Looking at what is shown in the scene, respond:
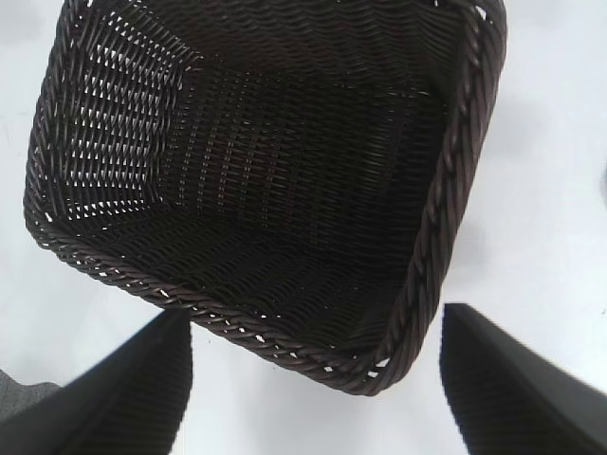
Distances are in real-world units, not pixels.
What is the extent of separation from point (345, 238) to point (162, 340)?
0.234 meters

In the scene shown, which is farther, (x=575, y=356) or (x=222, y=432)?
(x=222, y=432)

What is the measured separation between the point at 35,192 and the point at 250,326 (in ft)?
0.669

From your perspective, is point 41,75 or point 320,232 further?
point 41,75

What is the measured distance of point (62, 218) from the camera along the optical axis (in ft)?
1.124

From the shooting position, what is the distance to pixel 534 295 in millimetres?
270

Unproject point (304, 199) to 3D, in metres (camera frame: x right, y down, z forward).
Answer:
(-0.001, -0.012, 0.340)

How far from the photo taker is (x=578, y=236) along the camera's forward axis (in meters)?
0.264

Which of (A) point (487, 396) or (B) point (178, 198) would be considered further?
(B) point (178, 198)

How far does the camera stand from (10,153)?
501mm

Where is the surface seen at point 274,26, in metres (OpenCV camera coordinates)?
(-0.019, -0.115, 0.295)

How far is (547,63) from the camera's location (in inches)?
11.09

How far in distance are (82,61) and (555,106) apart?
0.307 m

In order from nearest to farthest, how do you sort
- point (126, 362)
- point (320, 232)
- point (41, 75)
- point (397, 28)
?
point (126, 362) → point (397, 28) → point (320, 232) → point (41, 75)

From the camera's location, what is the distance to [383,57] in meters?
0.293

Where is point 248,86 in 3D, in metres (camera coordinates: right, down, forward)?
(-0.045, -0.101, 0.376)

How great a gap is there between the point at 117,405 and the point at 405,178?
258 mm

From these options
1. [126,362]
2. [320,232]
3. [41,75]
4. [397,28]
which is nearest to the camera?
[126,362]

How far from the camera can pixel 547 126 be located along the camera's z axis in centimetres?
27.7

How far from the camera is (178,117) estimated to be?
0.400 m

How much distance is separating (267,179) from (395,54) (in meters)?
0.126

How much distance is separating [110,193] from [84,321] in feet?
0.401

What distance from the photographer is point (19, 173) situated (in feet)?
1.610
